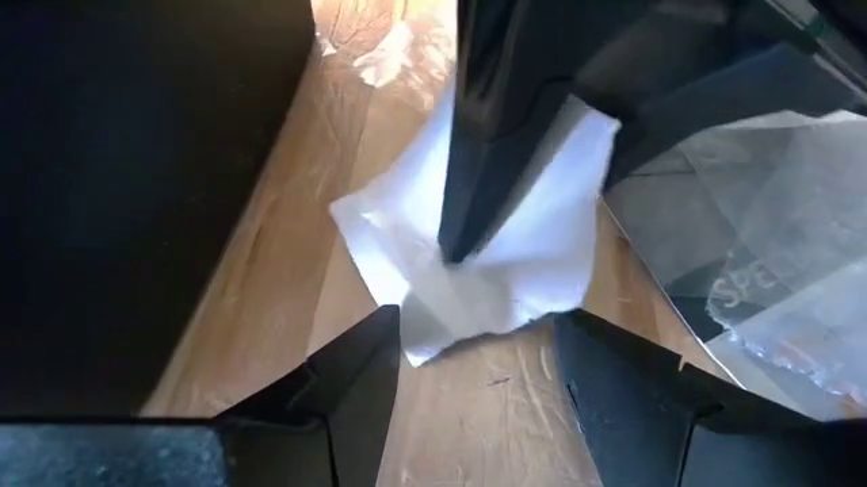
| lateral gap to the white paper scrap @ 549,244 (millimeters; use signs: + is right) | +19 |
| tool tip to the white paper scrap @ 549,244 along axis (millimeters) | 9 |
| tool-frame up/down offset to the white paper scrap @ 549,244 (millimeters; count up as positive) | +18 |
